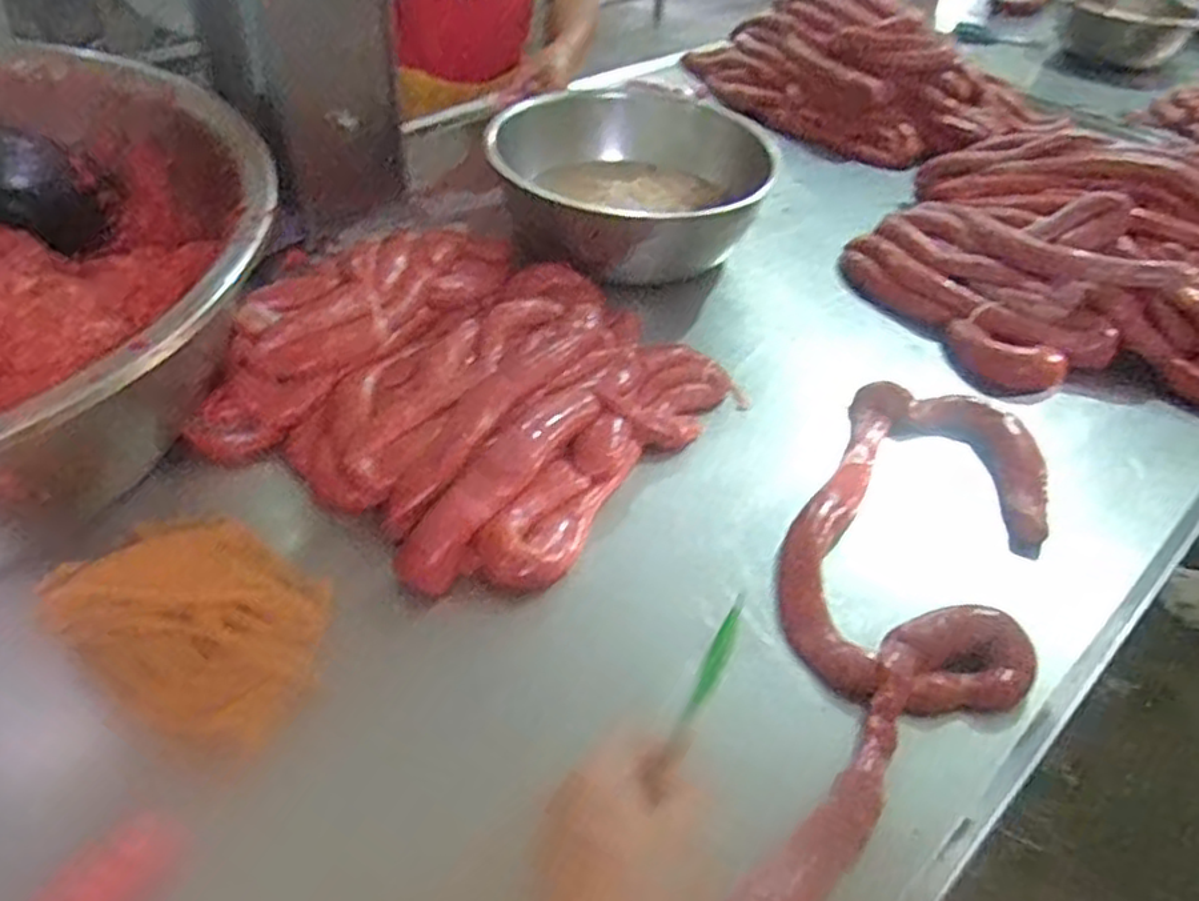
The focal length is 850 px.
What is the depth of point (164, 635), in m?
0.527
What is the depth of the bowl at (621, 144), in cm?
99.8
